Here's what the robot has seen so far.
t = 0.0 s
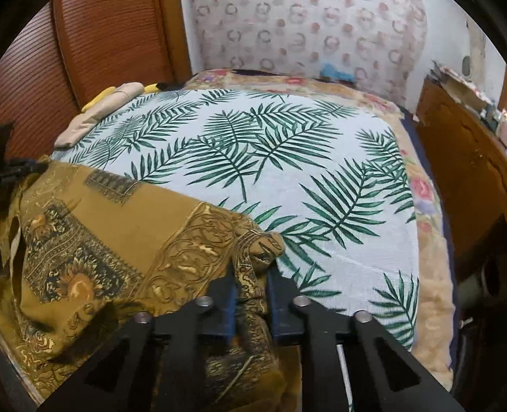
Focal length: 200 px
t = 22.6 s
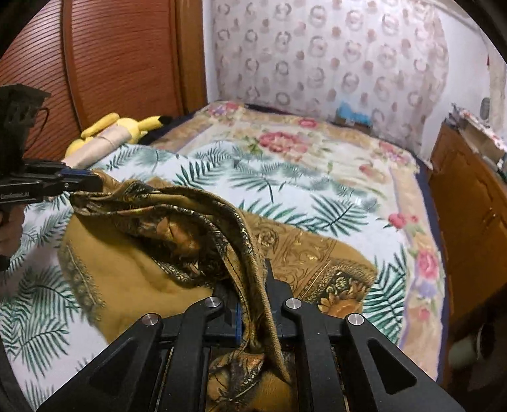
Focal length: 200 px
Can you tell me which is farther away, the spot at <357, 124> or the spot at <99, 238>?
The spot at <357, 124>.

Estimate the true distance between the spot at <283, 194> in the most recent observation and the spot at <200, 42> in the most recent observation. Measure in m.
Approximately 2.157 metres.

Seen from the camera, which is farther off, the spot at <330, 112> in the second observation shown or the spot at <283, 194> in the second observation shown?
The spot at <330, 112> in the second observation shown.

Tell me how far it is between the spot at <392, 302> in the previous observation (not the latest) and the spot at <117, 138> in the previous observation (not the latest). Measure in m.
Approximately 0.399 metres.

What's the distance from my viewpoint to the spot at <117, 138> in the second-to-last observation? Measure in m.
Approximately 0.268 metres.

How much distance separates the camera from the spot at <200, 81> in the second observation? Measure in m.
Approximately 1.802 metres.

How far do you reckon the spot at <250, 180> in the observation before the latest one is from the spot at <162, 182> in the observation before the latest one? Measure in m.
Approximately 0.089 metres.

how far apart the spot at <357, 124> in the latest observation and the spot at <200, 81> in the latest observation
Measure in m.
Approximately 1.592 metres.

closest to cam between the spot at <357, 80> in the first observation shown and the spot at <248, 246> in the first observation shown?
The spot at <248, 246> in the first observation shown.

